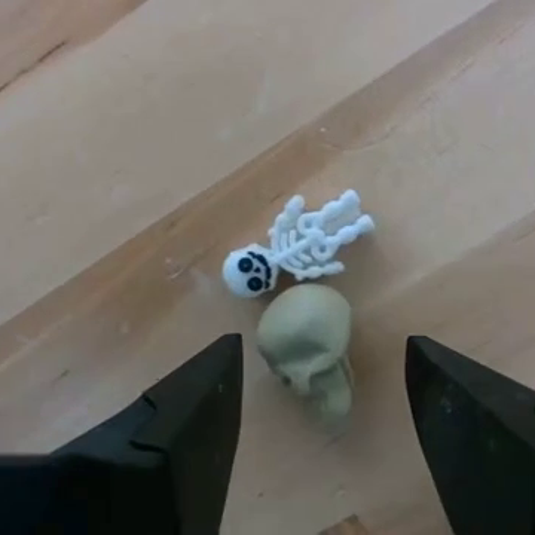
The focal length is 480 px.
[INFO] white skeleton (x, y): x=305, y=242
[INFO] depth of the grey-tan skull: 10.1cm
